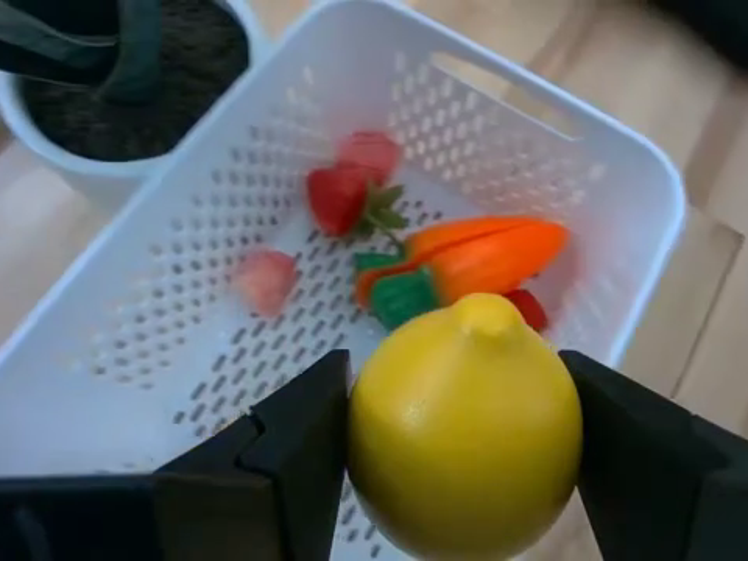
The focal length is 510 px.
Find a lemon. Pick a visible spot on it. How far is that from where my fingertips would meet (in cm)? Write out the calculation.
Where the fingertips would meet: pixel (452, 374), depth: about 11.0 cm
Lemon: pixel (466, 413), depth: about 7.6 cm
Ahead = object depth - fingertip depth = 7.6 - 11.0 = -3.4 cm
Right of the fingertips: about -0.1 cm
Down from the fingertips: about 0.0 cm
Total distance = sqrt(ahead^2 + right^2 + down^2) = sqrt((-3.4)^2 + (-0.1)^2 + 0.0^2) = 3.4 cm
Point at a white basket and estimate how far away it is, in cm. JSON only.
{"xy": [137, 360], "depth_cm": 20.4}
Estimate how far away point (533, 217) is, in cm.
24.9
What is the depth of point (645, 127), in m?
0.310
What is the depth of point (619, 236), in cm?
21.0
